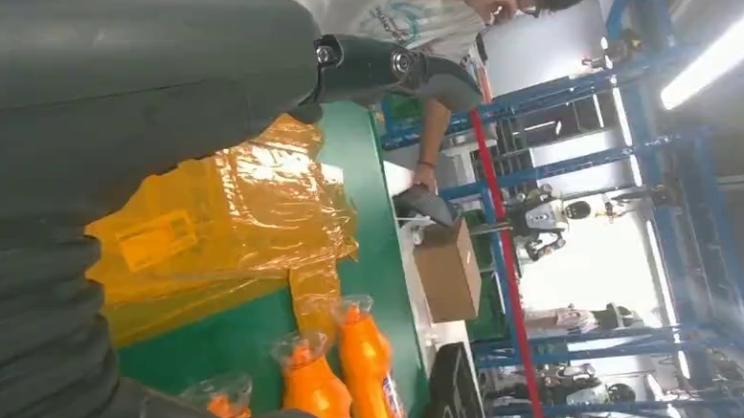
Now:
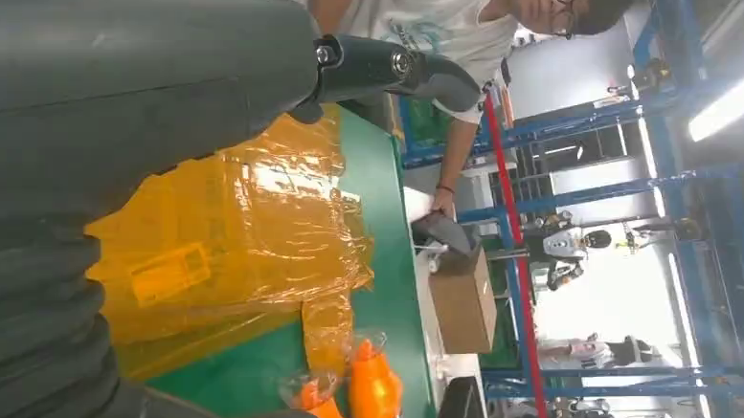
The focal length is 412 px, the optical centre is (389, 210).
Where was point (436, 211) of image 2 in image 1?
[417, 185]
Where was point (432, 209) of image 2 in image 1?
[413, 183]
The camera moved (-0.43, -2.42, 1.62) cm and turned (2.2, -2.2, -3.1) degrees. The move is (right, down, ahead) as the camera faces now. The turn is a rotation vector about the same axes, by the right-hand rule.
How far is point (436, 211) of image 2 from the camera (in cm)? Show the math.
Same point in image 1: (417, 185)
Lens distortion: small
Corrected for the turn = (417, 185) rotated by (-2.2, 2.2, 3.1) degrees = (434, 203)
Shift in y = 203 - 211 = -8 px, too small to triangulate
Depth ~ 116.5 cm
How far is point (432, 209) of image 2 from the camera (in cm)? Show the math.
Same point in image 1: (413, 183)
Lens distortion: small
Corrected for the turn = (413, 183) rotated by (-2.2, 2.2, 3.1) degrees = (430, 201)
Shift in y = 201 - 209 = -8 px, too small to triangulate
Depth ~ 119.6 cm
